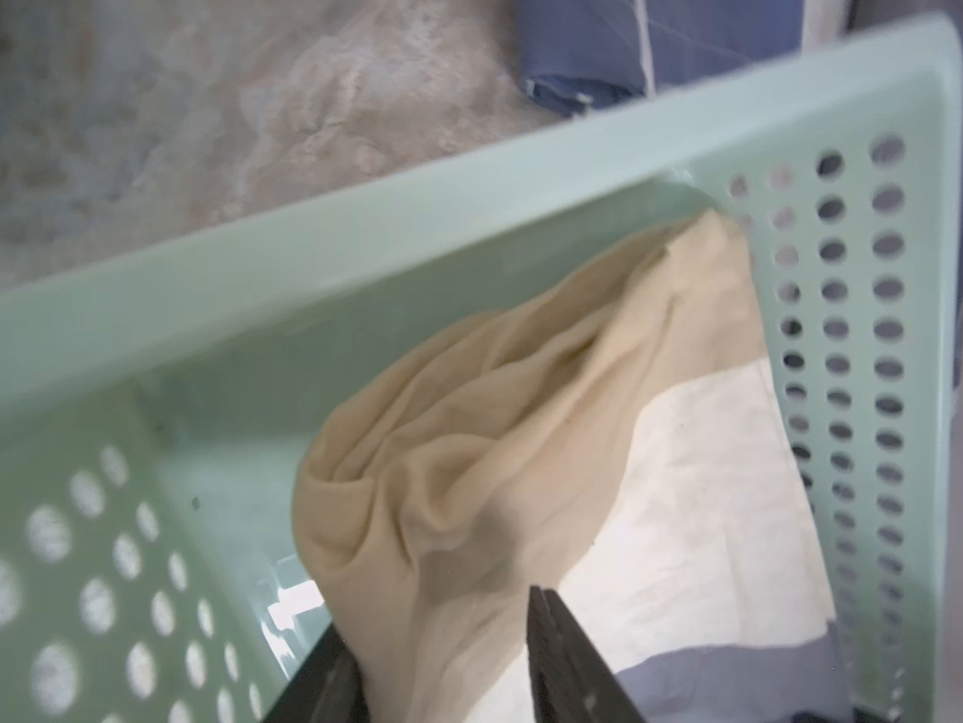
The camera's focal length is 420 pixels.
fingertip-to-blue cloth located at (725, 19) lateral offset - right by 105 mm
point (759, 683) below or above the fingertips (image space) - below
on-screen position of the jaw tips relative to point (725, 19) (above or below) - below
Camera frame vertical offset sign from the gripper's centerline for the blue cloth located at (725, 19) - up
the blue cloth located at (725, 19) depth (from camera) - 168 mm
